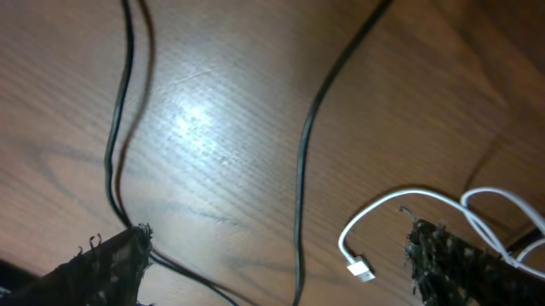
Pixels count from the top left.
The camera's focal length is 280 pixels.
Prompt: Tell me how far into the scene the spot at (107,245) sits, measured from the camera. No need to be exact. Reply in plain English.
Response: That's 8 cm.

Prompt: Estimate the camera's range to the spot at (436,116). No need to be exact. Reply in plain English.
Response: Around 17 cm.

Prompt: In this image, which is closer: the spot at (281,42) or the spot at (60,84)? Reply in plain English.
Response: Pretty sure it's the spot at (281,42).

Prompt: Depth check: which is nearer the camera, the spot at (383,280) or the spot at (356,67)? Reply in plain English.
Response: That would be the spot at (356,67).

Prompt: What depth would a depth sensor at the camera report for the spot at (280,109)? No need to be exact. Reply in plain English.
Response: About 18 cm from the camera.

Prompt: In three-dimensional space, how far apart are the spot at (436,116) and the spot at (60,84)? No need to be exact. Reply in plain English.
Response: Looks like 26 cm.

